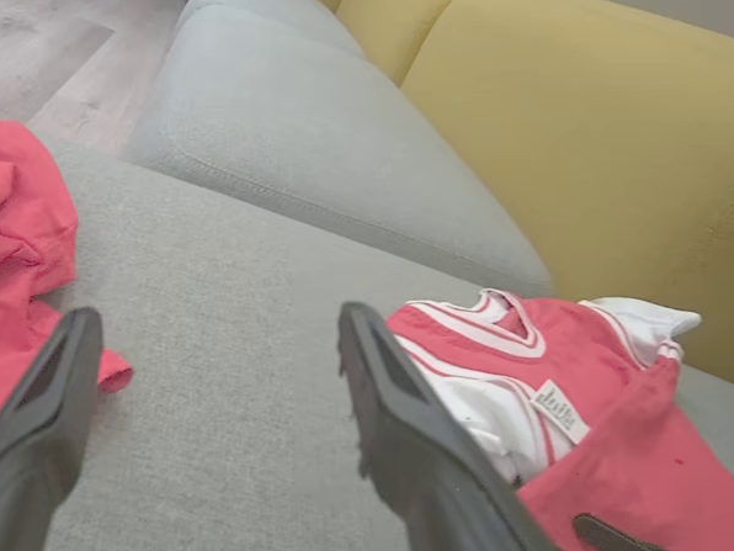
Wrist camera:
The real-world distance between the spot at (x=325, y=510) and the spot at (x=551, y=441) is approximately 12.7cm.
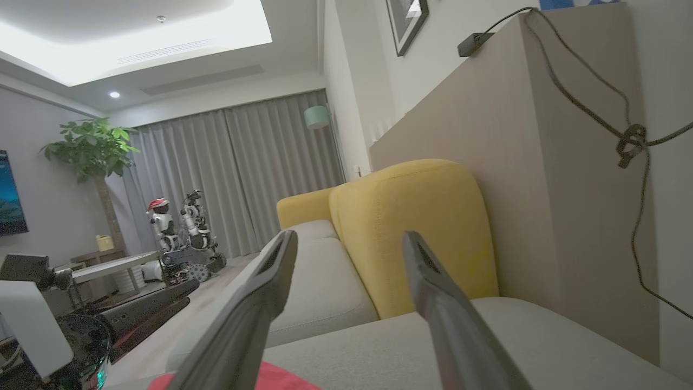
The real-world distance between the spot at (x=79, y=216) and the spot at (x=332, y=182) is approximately 287.1cm.
